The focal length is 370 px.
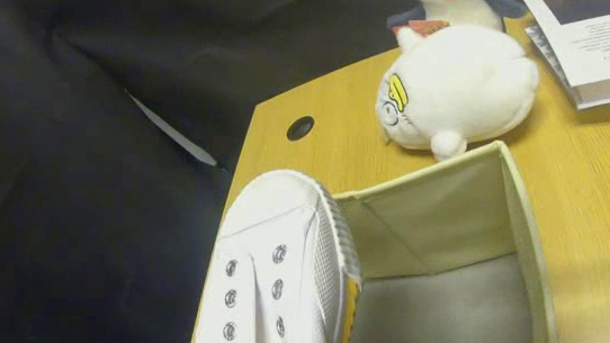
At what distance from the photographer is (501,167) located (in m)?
0.20

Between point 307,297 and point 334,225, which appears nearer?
point 307,297

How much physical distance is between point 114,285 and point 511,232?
2.499ft

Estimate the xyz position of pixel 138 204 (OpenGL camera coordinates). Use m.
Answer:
(-0.394, -0.076, -0.814)

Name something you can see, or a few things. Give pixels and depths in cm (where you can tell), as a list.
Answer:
- open storage box [532, 283]
- round white plush toy [460, 89]: 34.4 cm
- white canvas shoe [270, 283]: 15.1 cm

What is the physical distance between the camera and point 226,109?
92.7 cm

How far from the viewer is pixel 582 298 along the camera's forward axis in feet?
0.77

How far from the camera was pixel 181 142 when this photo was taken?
1028 mm

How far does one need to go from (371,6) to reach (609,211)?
1.905ft

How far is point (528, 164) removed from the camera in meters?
0.34

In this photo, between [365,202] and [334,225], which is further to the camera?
[365,202]

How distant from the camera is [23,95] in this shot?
622mm

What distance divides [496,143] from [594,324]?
20.9 cm

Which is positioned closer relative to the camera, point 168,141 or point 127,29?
point 127,29

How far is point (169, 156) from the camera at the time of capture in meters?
0.93

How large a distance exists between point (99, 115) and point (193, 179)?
0.32 metres

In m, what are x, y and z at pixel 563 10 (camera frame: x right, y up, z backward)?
(0.324, 0.261, -0.348)

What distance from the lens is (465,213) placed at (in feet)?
0.79
